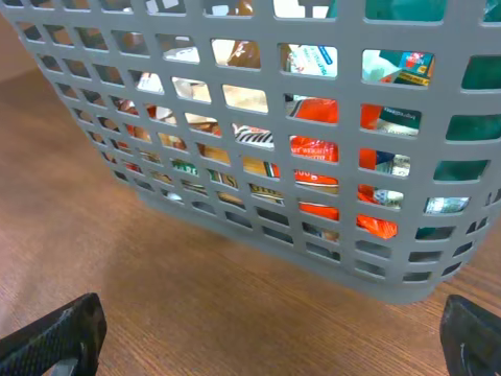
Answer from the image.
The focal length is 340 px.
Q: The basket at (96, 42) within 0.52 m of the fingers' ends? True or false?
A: true
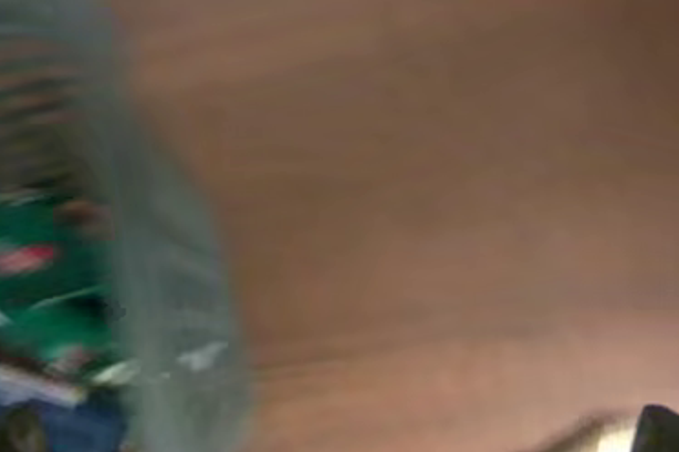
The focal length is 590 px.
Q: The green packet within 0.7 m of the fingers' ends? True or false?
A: true
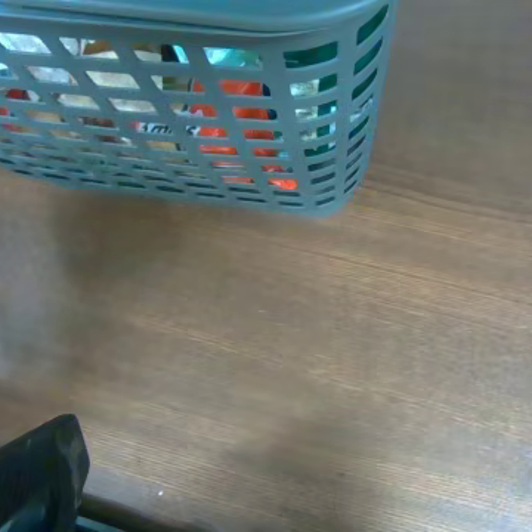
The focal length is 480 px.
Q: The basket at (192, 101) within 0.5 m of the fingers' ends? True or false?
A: true
